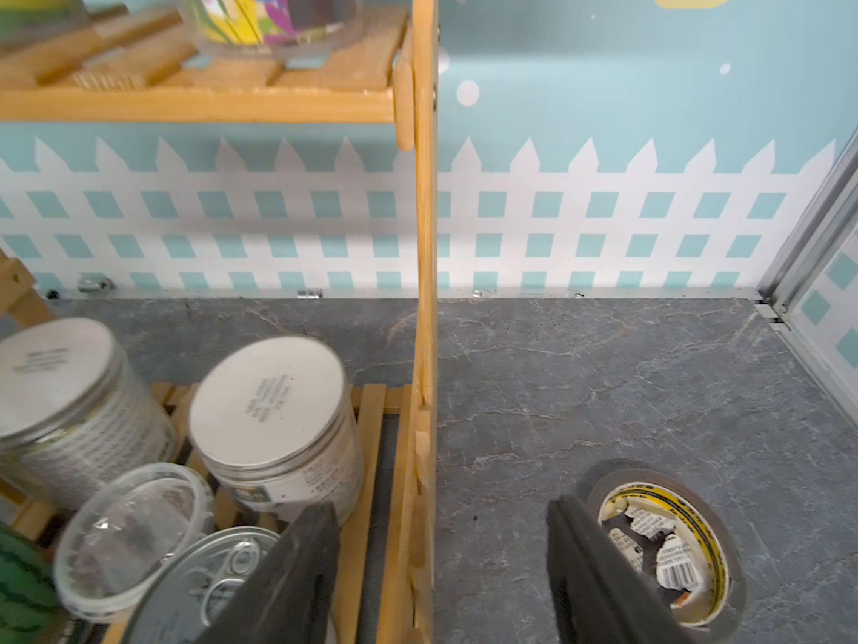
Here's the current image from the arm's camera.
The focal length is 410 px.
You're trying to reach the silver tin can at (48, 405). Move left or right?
left
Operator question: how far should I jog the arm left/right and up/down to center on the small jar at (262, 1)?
50 mm to the left, 107 mm up
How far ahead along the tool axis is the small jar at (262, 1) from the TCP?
70 mm
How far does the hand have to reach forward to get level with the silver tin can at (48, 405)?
115 mm
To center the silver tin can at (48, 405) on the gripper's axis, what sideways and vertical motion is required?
222 mm to the left, 62 mm down
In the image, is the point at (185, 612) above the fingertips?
no
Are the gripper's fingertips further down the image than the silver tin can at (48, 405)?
yes
